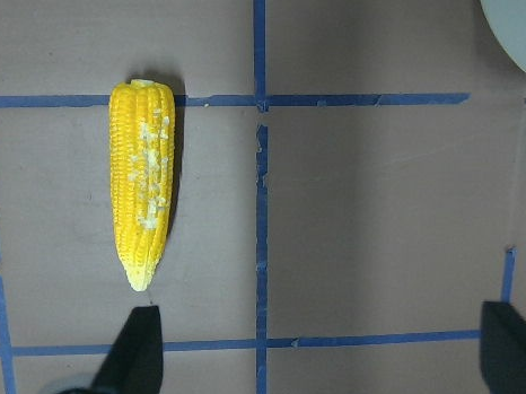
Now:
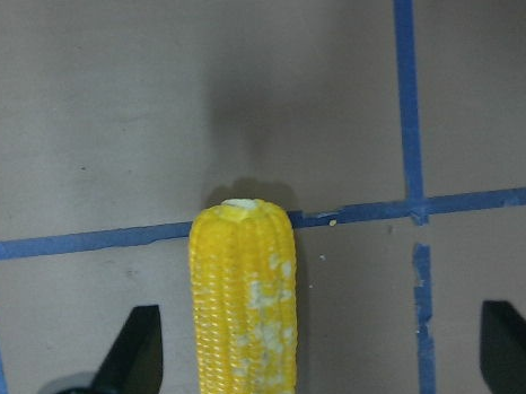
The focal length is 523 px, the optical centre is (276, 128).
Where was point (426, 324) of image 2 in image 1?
[262, 177]
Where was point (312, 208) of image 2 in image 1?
[193, 94]
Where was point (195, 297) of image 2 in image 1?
[111, 134]
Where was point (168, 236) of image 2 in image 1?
[101, 103]
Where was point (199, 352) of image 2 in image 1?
[111, 169]
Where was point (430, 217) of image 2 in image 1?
[269, 107]
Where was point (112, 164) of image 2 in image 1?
[68, 52]
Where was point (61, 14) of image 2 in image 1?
out of view
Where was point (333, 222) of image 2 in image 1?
[206, 105]
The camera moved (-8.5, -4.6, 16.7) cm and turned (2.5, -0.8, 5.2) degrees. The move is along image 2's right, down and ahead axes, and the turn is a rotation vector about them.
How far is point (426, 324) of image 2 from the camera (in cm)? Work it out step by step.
Match in image 1: (262, 177)
Lens distortion: small
Corrected for the turn = (262, 177) rotated by (-2.5, 0.8, -5.2) degrees = (275, 201)
Shift in x = 275 − 426 = -151 px
Pixels from centre = 275 − 276 = -1 px
Depth = (focal length × move right − pixels from centre × move ahead) ÷ shift = (523 × (-8.5) − (-1) × 16.7) ÷ (-151) = (-4445.5 − (-16.7)) ÷ (-151) = -4428.8 ÷ (-151) = 29.3 cm
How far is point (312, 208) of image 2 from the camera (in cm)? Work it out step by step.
Match in image 1: (193, 94)
Lens distortion: small
Corrected for the turn = (193, 94) rotated by (-2.5, 0.8, -5.2) degrees = (199, 124)
Shift in x = 199 − 312 = -113 px
Pixels from centre = 199 − 276 = -77 px
Depth = (focal length × move right − pixels from centre × move ahead) ÷ shift = (523 × (-8.5) − (-77) × 16.7) ÷ (-113) = (-4445.5 − (-1285.9)) ÷ (-113) = -3159.6 ÷ (-113) = 28.0 cm
